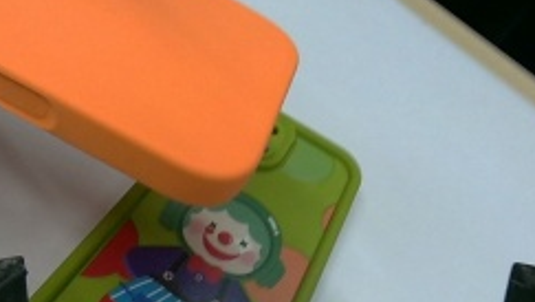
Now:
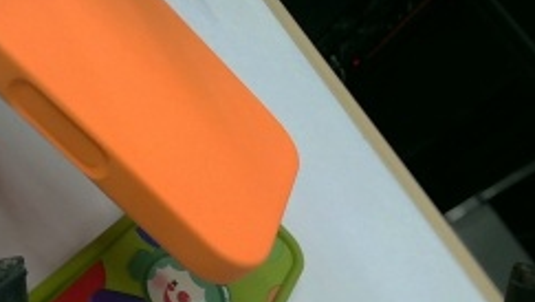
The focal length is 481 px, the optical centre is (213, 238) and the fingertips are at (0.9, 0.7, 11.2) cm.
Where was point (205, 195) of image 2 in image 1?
[173, 118]
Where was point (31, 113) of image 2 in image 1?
out of view
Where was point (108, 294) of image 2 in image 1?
[143, 250]
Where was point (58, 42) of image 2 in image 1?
out of view
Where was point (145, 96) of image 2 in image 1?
[90, 34]
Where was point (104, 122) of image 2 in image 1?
[41, 72]
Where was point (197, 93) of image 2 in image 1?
[155, 16]
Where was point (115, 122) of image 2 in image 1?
[55, 69]
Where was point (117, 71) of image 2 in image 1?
[54, 17]
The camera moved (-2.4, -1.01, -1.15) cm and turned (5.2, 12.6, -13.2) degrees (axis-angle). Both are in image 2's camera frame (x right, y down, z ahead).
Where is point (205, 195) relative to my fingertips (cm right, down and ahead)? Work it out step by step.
Match in image 1: (173, 118)
Lens distortion: small
Without the rotation = (173, 118) rotated by (-5.2, -12.6, 13.2) degrees = (90, 141)
Parallax in x = 90 - 205 = -115 px
Pixels from centre = 90 - 213 = -123 px
Depth = (focal length * move right - pixels from centre * move ahead) / parallax = (481 * (-2.4) - (-123) * (-1.15)) / (-115) = (-1154.4 - 141.45) / (-115) = -1295.85 / (-115) = 11.3 cm
Right of the camera = (x - centre x) * depth / focal length = (205 - 213) * 11.3 / 481 = -0.2 cm
Down from the camera = (y - centre y) * depth / focal length = (195 - 238) * 11.3 / 481 = -1.0 cm
From the fingertips = (right, down, depth) - fingertips = (-0.2, -1.0, 11.3) - (0.9, 0.7, 11.2) = (-1.1, -1.7, 0.1) cm
Between the fingers? maybe
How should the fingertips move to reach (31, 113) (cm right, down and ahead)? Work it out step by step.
Match in image 1: out of view, so can't triangulate
Depth ≈ 9.8 cm
Right of the camera = (x - centre x) * depth / focal length = (31 - 213) * 9.8 / 481 = -3.7 cm
Down from the camera = (y - centre y) * depth / focal length = (113 - 238) * 9.8 / 481 = -2.5 cm
From the fingertips = (right, down, depth) - fingertips = (-3.7, -2.5, 9.8) - (0.9, 0.7, 11.2) = (-4.6, -3.2, -1.4) cm
Between the fingers? no
